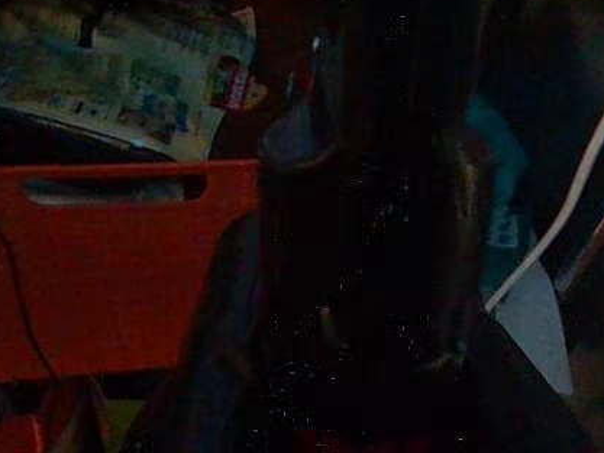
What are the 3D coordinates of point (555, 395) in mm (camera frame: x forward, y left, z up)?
(65, -28, -19)

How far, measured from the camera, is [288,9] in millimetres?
516

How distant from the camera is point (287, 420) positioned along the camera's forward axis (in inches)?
2.54

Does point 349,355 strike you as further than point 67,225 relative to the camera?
No

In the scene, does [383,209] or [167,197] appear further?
[167,197]

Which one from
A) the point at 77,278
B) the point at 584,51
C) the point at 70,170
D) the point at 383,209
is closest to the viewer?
the point at 383,209

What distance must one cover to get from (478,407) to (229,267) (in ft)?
0.11

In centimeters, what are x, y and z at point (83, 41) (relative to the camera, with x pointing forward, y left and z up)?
(46.5, 16.9, 14.2)

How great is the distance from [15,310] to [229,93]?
0.735 feet

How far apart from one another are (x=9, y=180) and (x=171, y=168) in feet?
0.29

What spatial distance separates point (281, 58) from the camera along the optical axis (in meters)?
0.49

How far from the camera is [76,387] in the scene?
1.915 feet

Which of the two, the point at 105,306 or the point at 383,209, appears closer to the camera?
the point at 383,209

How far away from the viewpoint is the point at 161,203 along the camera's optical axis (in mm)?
364

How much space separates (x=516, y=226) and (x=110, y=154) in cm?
45.4

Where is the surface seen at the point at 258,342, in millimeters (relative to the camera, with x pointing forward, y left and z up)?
(63, 5, -13)

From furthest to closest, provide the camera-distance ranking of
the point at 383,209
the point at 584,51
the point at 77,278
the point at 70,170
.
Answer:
the point at 584,51 → the point at 77,278 → the point at 70,170 → the point at 383,209

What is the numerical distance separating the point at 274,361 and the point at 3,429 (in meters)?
0.54

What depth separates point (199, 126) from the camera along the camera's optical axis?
1.447 ft

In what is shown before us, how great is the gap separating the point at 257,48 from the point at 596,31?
0.35m

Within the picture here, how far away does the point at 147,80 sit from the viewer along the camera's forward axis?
451mm

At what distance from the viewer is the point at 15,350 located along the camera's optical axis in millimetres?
435

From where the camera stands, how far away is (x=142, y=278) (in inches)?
15.85
